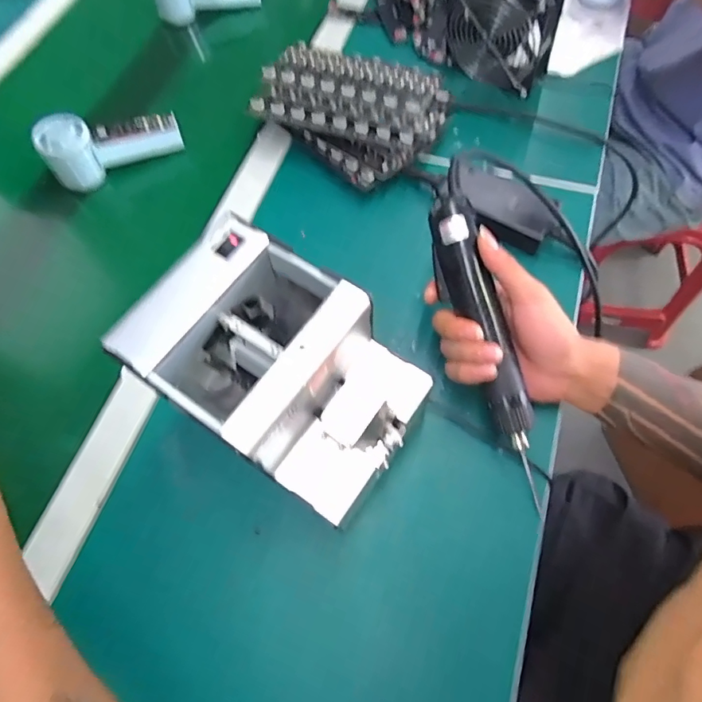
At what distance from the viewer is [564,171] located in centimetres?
51.3

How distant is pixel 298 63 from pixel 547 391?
0.472 m

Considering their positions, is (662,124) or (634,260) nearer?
(662,124)

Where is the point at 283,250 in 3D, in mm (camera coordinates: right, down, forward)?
(-46, -69, 320)

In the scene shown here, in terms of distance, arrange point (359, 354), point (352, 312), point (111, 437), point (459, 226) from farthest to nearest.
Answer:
point (111, 437) > point (459, 226) > point (359, 354) > point (352, 312)

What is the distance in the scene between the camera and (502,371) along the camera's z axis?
37.0 cm

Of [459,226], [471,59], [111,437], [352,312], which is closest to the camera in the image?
[352,312]

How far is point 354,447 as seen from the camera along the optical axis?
32.6cm

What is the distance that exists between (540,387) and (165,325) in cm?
29.1

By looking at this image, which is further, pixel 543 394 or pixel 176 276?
pixel 543 394

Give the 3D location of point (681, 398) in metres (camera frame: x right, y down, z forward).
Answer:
(0.262, 0.038, 0.372)

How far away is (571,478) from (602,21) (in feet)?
1.879

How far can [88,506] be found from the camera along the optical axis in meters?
0.396

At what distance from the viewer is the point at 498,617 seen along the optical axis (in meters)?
0.400

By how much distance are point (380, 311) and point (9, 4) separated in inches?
31.12

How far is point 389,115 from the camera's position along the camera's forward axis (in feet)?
1.625

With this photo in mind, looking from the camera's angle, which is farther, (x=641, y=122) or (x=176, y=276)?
(x=641, y=122)

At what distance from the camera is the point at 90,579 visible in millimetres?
368

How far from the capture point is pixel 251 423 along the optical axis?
0.270 m

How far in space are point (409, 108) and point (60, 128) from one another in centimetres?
37.7

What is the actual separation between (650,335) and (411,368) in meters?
1.058

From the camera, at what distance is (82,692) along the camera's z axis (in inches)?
10.16

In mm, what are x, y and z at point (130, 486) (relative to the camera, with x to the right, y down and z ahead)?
(-190, 117, 404)
